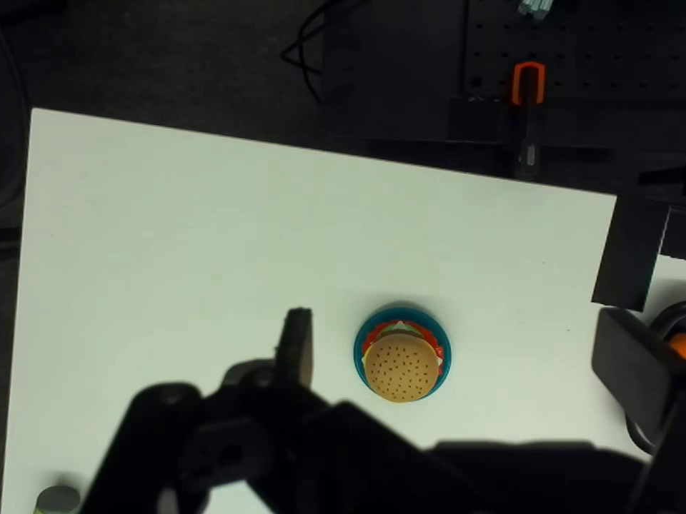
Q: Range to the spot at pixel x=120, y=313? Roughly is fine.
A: Close to 58 cm.
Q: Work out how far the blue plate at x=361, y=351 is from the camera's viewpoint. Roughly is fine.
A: Estimated at 54 cm.
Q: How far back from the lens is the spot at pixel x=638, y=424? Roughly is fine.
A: Roughly 13 cm.
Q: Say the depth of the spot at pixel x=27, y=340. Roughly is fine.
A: Its depth is about 60 cm.
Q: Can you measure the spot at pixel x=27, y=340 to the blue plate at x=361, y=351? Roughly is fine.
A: ~38 cm
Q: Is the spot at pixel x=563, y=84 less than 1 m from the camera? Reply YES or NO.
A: YES
